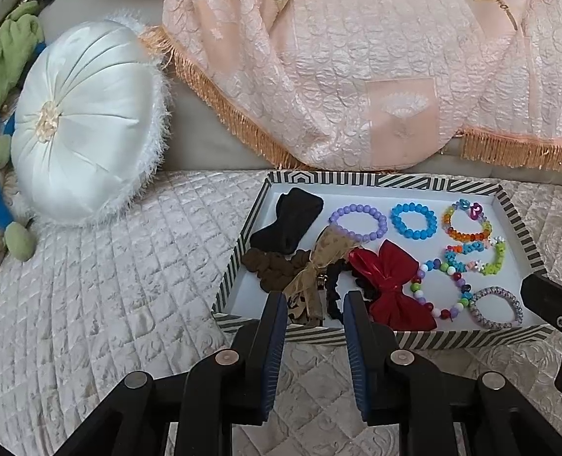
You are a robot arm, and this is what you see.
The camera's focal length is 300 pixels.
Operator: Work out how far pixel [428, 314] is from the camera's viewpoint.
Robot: 24.6 cm
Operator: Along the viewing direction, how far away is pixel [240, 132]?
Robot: 48.9 cm
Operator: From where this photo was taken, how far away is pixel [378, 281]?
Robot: 26.7 cm
